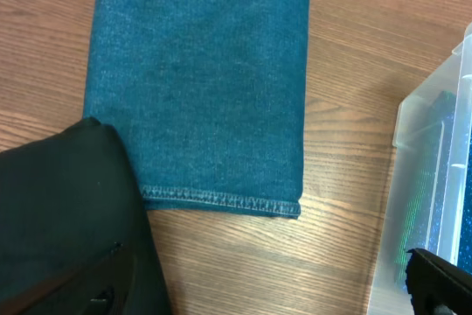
Q: The blue cloth at x=195, y=86 — how much sideways and how much up or down to line up in inches?
A: 2.9 in to the left / 0.5 in up
Q: I need to line up with the black cloth at x=67, y=208. How far sideways in inches?
A: 6.4 in to the left
